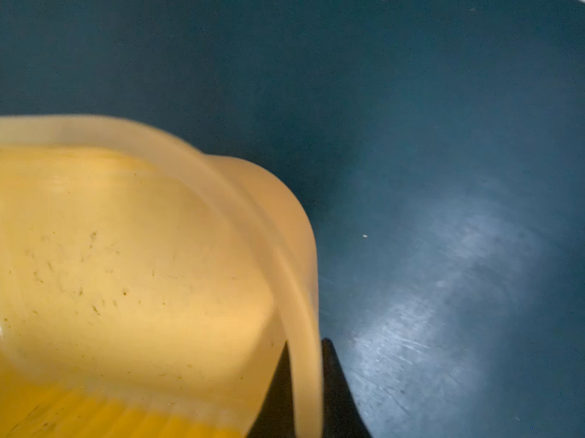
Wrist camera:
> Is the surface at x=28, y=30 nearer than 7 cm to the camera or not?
no
